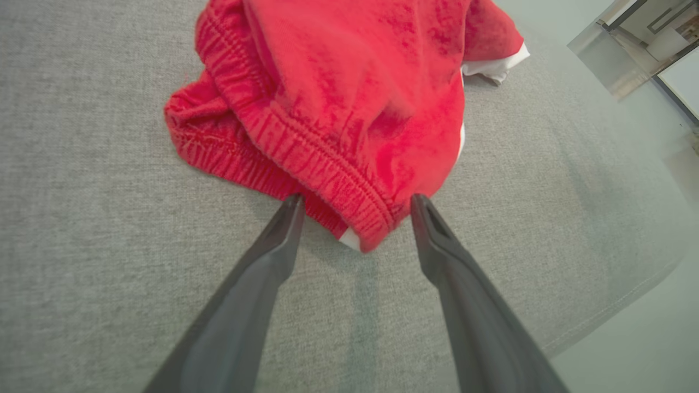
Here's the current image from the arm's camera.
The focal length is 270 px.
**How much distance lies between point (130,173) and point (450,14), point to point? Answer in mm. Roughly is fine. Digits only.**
183

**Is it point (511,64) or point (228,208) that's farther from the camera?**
point (511,64)

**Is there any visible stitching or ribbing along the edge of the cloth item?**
Yes, there is.

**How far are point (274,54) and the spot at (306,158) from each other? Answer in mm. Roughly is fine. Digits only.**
38

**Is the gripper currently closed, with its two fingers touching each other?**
No, they are apart.

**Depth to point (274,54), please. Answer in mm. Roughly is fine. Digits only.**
92

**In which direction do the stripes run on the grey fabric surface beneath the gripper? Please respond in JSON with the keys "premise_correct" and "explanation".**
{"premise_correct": false, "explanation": "The grey fabric surface has no stripes; it is a plain, finely textured grey."}

